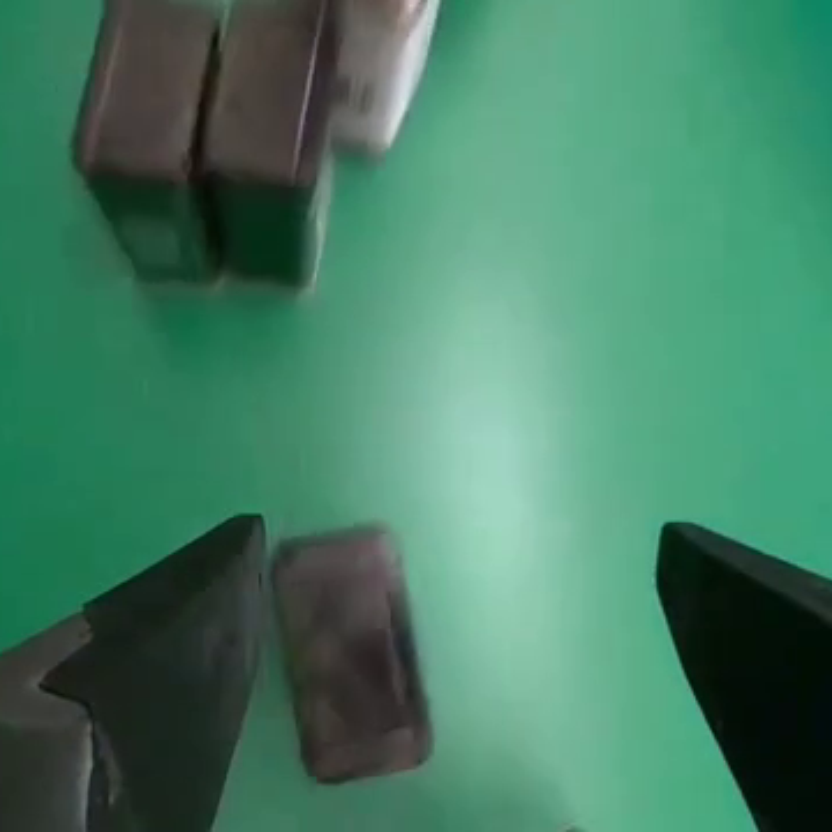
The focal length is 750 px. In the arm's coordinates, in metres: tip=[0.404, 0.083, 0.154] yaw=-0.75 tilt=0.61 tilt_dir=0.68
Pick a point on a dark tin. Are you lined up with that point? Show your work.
Dark tin: pixel (347, 652)
Where the gripper would land, going straight down: (415, 571)
Offset right in the image ≈ -0.016 m
Offset up in the image ≈ -0.019 m
Image right, in the arm's axes = (cos(yaw), sin(yaw)) = (cos(-0.75), sin(-0.75)) = (0.732, -0.682)
Image up, in the arm's axes = (-sin(yaw), cos(yaw)) = (0.682, 0.732)
Move = offset right * image right + offset up * image up = -0.016 * (0.732, -0.682) + (-0.019) * (0.682, 0.732) = (-0.025, -0.003) m
Target = tip + move = (0.404, 0.083) + (-0.025, -0.003) = (0.379, 0.080) m
Distance to move = sqrt((-0.025)^2 + (-0.003)^2) = 0.025 m
Lined up (within 0.02 m)? 0.025 >= 0.02, so no
